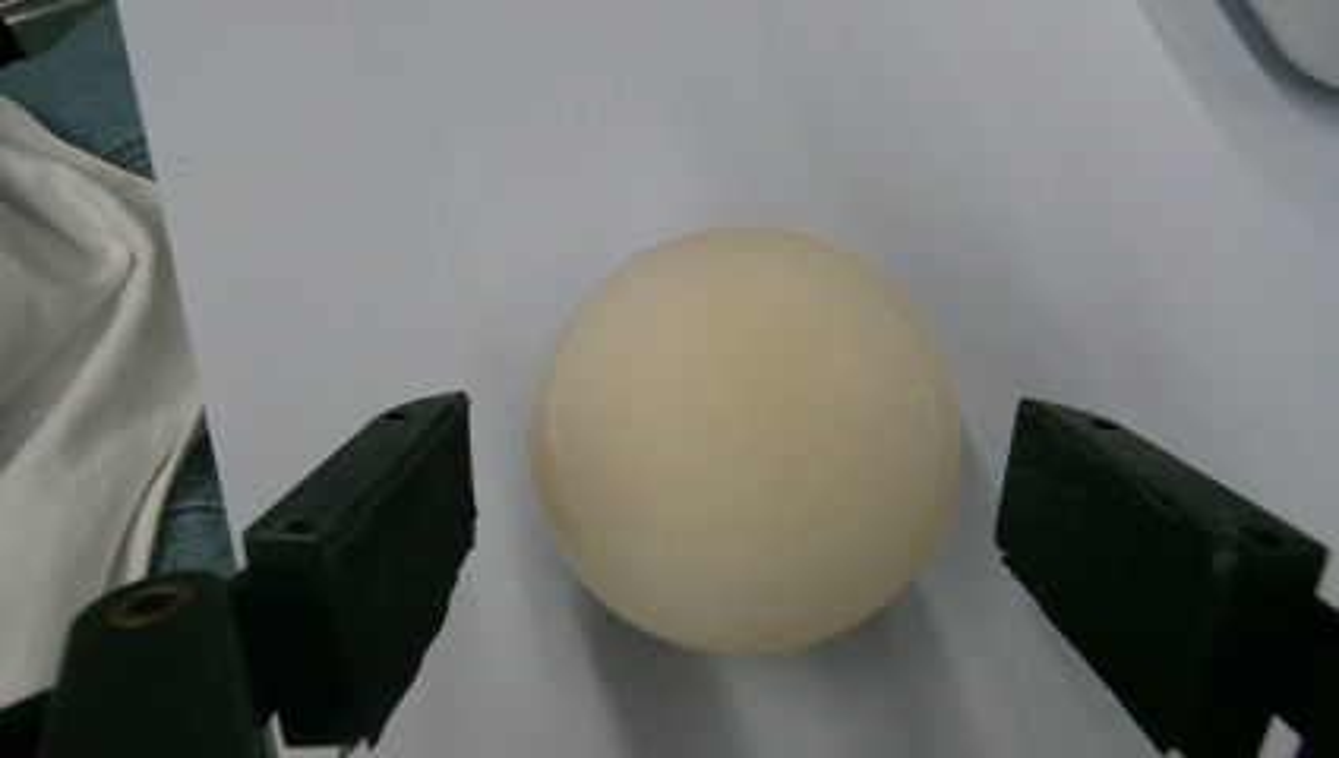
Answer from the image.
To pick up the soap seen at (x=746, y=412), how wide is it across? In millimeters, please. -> About 63 mm.
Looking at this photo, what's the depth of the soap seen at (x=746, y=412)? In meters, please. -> About 0.099 m.
